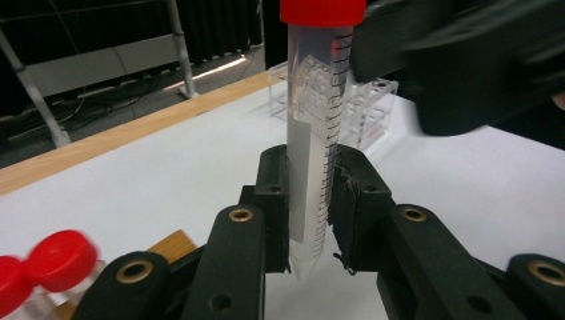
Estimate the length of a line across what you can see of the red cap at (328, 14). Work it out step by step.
Real size: about 2.0 cm
Opposite edges: (280, 14), (364, 14)
Apparent size = 364 - 280 = 84 px
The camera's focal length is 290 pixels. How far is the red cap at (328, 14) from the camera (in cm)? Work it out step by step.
Depth = focal length * real size / apparent size = 290 * 2.0 / 84 = 6.9 cm
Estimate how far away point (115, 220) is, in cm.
28.9
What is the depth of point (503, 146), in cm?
38.0
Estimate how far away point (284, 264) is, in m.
0.080
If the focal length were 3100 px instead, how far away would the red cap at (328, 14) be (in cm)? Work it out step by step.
Depth = focal length * real size / apparent size = 3100 * 2.0 / 84 = 73.8 cm
